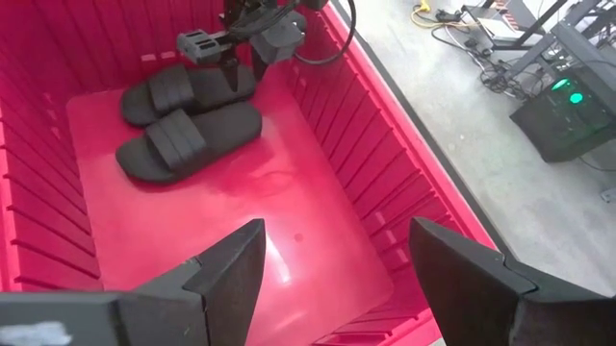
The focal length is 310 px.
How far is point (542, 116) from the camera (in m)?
2.241
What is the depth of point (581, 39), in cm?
217.9
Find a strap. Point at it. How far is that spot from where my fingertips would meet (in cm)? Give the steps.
Where the fingertips would meet: at (339, 228), depth ≈ 10.9 cm
Strap: at (171, 91), depth ≈ 51.0 cm
Ahead = object depth - fingertip depth = 51.0 - 10.9 = 40.1 cm
Right of the fingertips ≈ -23.5 cm
Down from the fingertips ≈ -15.4 cm
Distance = sqrt(ahead^2 + right^2 + down^2) = sqrt(40.1^2 + (-23.5)^2 + (-15.4)^2) = 49.0 cm
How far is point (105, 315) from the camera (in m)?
0.036
